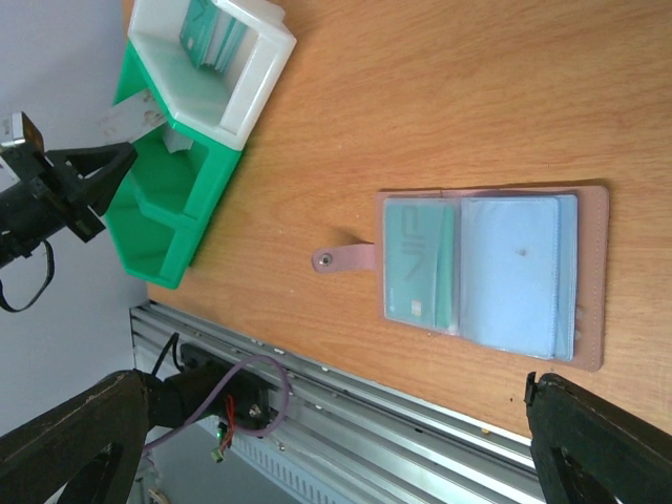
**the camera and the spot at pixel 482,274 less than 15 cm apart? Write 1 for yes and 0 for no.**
0

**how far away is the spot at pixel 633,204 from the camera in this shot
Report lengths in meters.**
0.210 m

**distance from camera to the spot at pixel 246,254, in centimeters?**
46.8 cm

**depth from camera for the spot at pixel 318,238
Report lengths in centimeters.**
38.1 cm

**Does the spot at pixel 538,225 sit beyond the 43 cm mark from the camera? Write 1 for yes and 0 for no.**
0

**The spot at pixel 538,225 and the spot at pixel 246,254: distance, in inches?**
12.5 in

